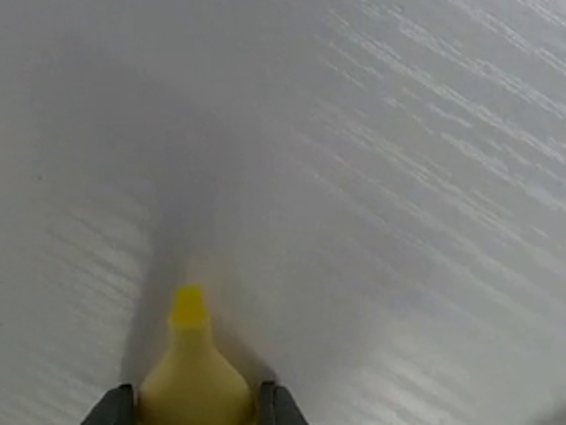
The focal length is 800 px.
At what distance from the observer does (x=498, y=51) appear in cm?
12.5

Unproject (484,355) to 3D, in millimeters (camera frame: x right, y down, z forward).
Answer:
(36, 25, 143)

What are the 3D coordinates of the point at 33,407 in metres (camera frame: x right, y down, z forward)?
(-0.049, 0.038, 0.151)

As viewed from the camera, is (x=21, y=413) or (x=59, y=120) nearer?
(x=59, y=120)

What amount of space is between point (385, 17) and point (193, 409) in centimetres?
7.2

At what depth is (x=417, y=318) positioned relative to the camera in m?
0.141

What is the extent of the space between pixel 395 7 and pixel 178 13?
0.032m

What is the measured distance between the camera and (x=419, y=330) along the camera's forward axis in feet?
0.465

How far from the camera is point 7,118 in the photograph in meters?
0.131

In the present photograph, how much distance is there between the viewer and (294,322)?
0.466 feet

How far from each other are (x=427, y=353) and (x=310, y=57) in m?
0.056

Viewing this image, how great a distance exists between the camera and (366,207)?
134 millimetres

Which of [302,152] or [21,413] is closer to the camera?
[302,152]

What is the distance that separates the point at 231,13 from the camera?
0.406ft

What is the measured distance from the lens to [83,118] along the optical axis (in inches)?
5.12

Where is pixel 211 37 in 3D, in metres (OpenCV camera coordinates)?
(-0.011, -0.026, 0.125)

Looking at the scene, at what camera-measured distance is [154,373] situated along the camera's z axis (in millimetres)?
140

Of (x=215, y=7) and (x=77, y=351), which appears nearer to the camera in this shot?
(x=215, y=7)

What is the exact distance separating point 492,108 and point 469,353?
4.4 centimetres

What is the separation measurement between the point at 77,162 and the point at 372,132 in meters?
0.049
